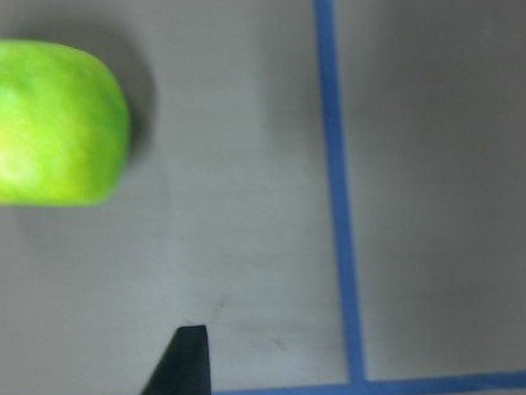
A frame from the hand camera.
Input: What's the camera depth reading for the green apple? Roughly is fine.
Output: 230 millimetres
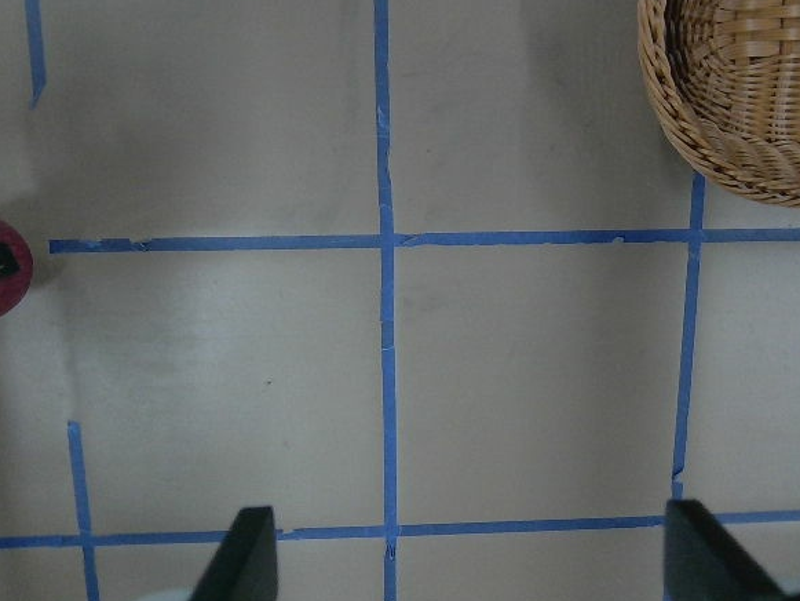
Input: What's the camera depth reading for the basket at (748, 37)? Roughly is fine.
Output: 451 millimetres
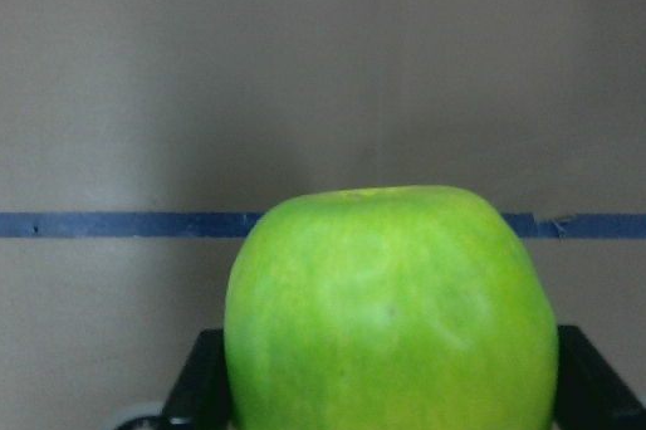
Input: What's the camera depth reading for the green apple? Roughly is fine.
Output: 122 millimetres
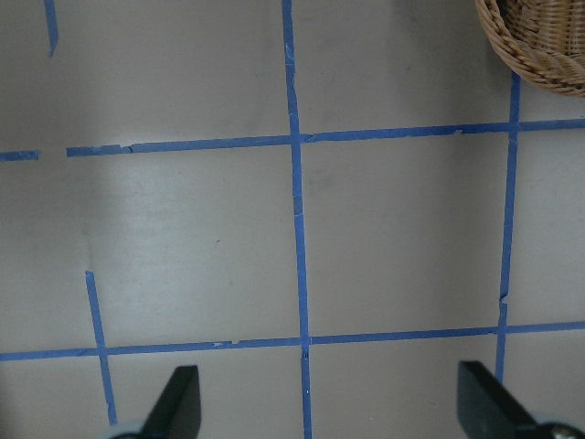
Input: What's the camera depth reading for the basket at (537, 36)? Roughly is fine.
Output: 425 millimetres
